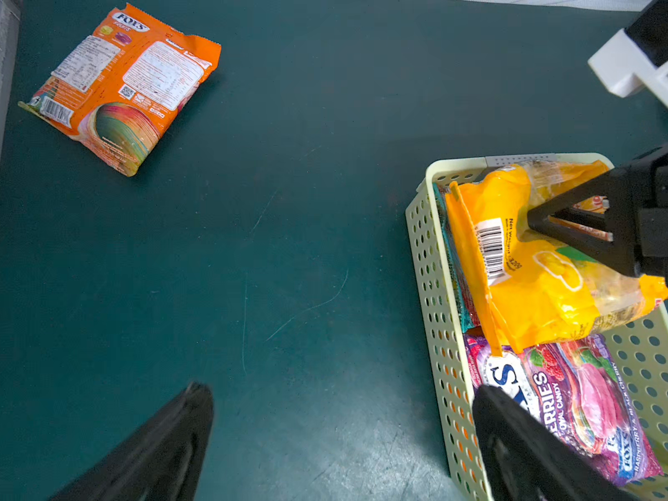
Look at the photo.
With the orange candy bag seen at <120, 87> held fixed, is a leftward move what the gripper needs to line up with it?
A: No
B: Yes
B
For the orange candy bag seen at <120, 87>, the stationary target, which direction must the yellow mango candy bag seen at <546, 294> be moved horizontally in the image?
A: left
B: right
A
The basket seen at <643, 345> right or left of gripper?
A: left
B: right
B
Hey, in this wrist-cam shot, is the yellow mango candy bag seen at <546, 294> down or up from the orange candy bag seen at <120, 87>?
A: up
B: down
B
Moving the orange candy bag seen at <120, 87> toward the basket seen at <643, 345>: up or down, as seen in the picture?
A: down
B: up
A
